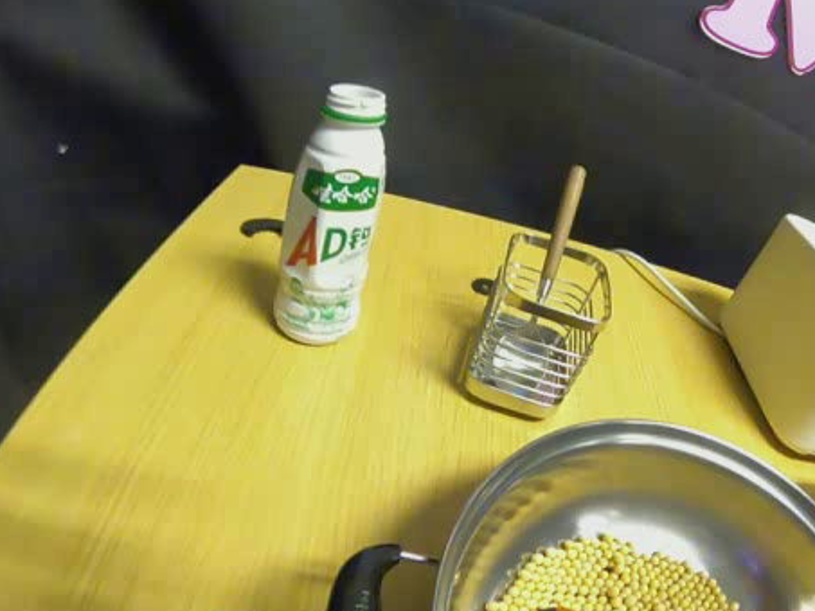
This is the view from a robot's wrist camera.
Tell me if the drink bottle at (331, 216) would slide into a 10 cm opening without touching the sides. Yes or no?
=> yes
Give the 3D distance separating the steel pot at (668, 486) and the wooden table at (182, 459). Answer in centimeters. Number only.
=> 28.4
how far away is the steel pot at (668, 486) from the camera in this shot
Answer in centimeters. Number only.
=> 31.1
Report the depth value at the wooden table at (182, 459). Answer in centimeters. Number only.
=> 30.5
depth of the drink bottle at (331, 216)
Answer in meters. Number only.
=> 0.348
